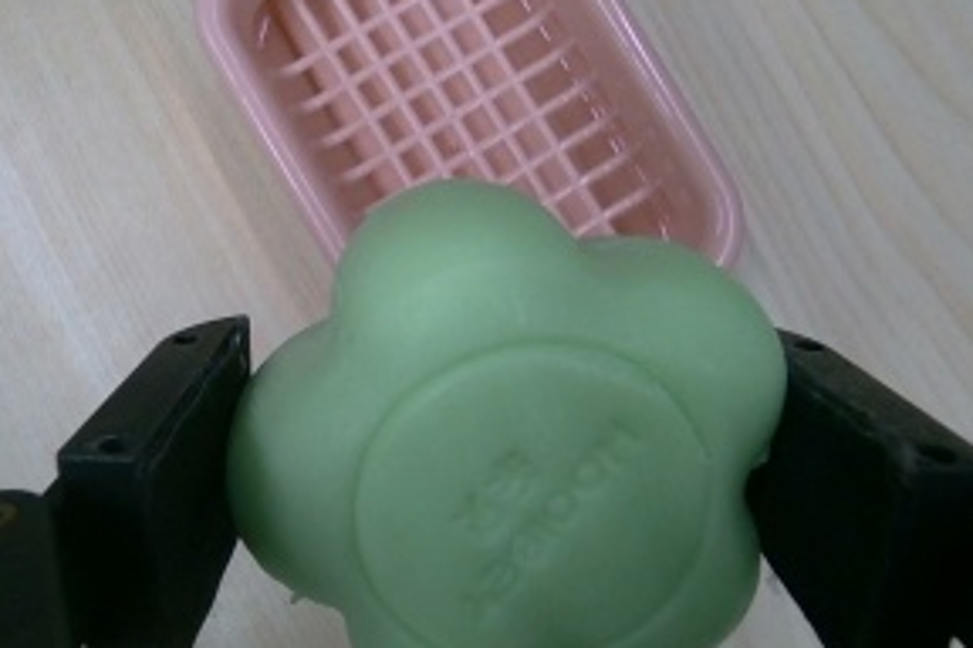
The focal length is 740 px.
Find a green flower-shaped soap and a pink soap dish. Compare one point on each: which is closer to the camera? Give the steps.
Green flower-shaped soap: at (508, 464), depth: about 6.9 cm
Pink soap dish: at (373, 92), depth: about 18.0 cm
Depths: 6.9 < 18.0
Closer to the camera: green flower-shaped soap
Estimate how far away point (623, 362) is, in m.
0.070
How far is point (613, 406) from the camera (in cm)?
6.9
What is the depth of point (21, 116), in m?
0.190
